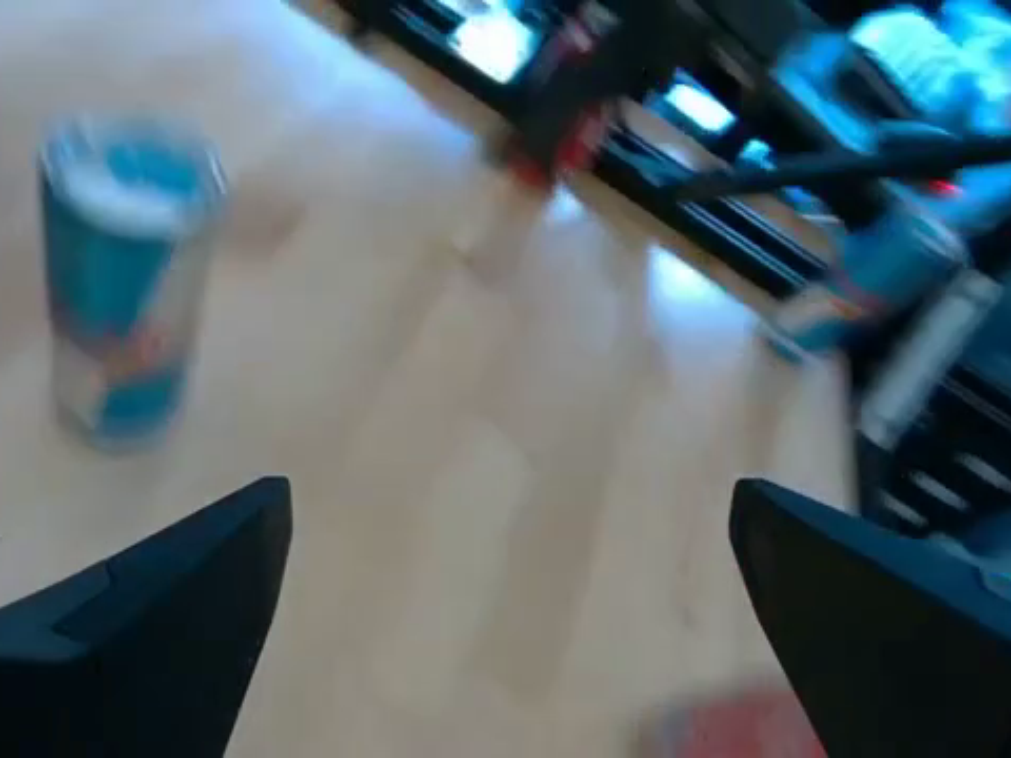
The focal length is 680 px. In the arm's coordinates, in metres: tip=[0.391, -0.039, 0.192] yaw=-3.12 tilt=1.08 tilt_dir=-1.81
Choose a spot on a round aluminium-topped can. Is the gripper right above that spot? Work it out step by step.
Round aluminium-topped can: pixel (129, 169)
Spot straight below the gripper: (246, 740)
Gap right in the image: about -0.086 m
Gap up in the image: about 0.123 m
Image right, in the arm's axes = (cos(yaw), sin(yaw)) = (cos(-3.12), sin(-3.12)) = (-1.000, -0.022)
Image up, in the arm's axes = (-sin(yaw), cos(yaw)) = (0.022, -1.000)
Move = gap right * image right + gap up * image up = -0.086 * (-1.000, -0.022) + 0.123 * (0.022, -1.000) = (0.089, -0.121) m
Goal = tip + move = (0.391, -0.039) + (0.089, -0.121) = (0.480, -0.160) m
Length of the move = sqrt(0.089^2 + (-0.121)^2) = 0.150 m
Lined up (within 0.02 m)? 0.150 >= 0.02, so no
